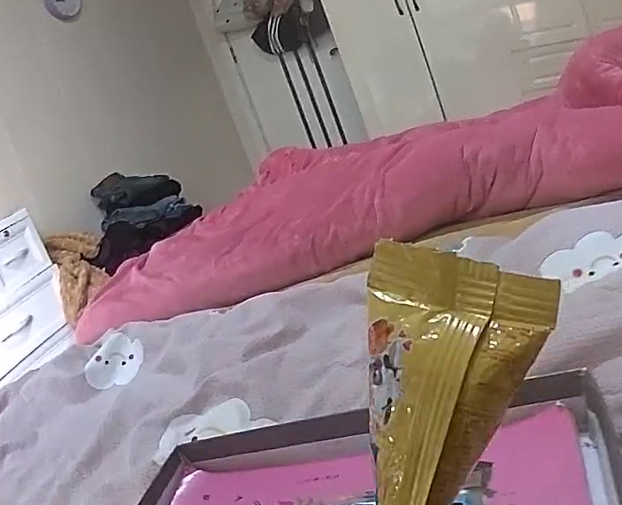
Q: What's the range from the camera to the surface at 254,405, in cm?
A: 45 centimetres
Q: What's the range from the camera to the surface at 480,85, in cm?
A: 248 centimetres
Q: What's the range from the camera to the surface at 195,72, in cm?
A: 332 centimetres
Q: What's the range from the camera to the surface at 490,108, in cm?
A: 251 centimetres
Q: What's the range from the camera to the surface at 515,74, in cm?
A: 240 centimetres
